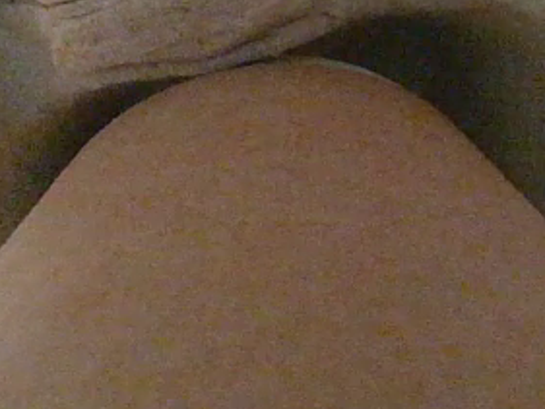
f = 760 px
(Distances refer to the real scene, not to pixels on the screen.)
<question>Next, the distance between the point at (12,117) and the point at (192,14). No need to be exact.</question>
<answer>around 3 cm</answer>
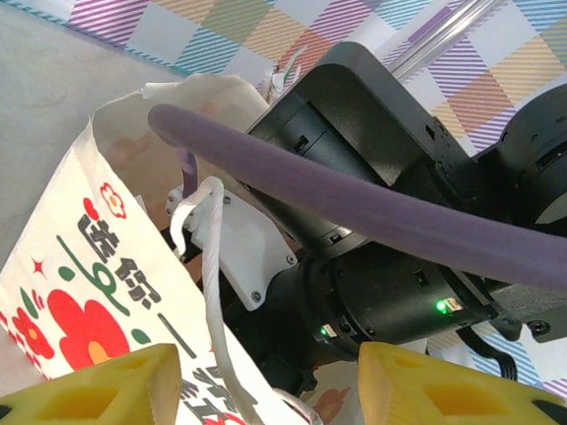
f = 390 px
<question>Next, the distance between the point at (218,155) and the point at (230,279). No need to be exact.</question>
<answer>around 14 cm</answer>
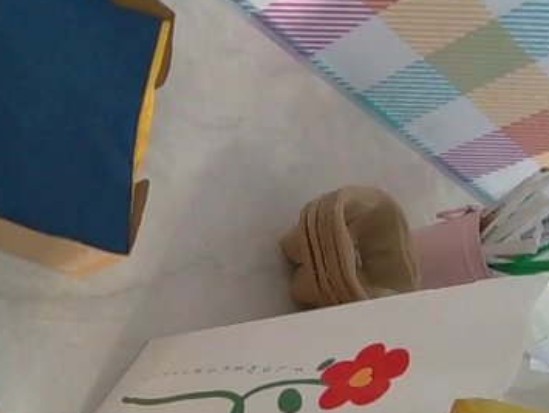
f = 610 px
<question>Next, the distance between the point at (135,231) and the point at (54,93). No need to be exact.</question>
<answer>around 10 cm</answer>
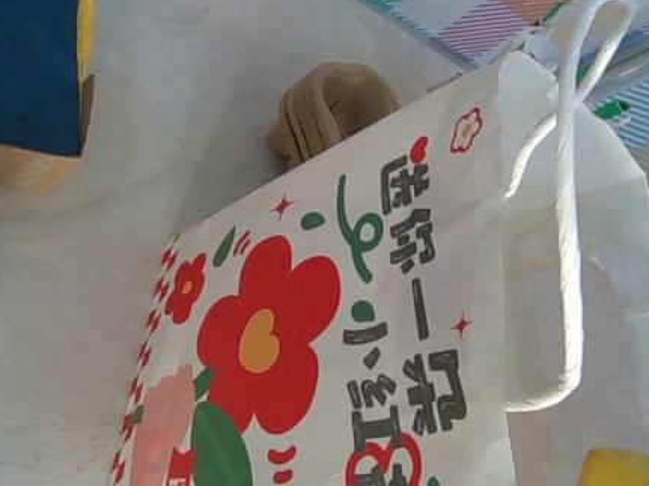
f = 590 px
<question>Next, the distance between the point at (428,474) and the point at (595,462). No need to be exact.</question>
<answer>around 9 cm</answer>
